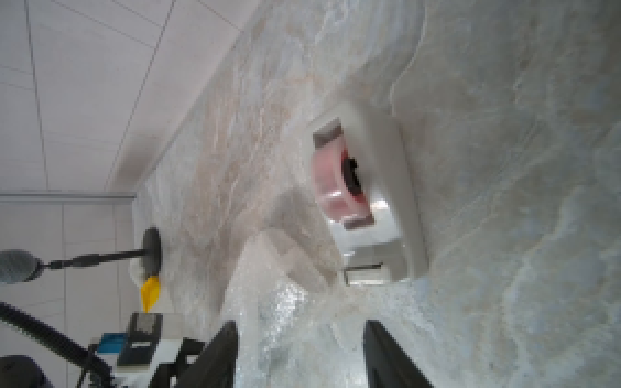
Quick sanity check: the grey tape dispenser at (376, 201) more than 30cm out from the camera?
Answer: No
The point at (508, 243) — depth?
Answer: Approximately 12.4cm.
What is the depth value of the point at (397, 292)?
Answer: It's about 16.6cm away.
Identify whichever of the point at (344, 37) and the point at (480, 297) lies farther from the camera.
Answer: I'd go with the point at (344, 37).
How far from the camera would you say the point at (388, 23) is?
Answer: 16.8cm from the camera.
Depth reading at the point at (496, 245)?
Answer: Around 12.8cm.
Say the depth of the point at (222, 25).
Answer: The camera is 31.2cm from the point at (222, 25).
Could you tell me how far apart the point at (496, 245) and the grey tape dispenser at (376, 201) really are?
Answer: Just about 7.2cm.
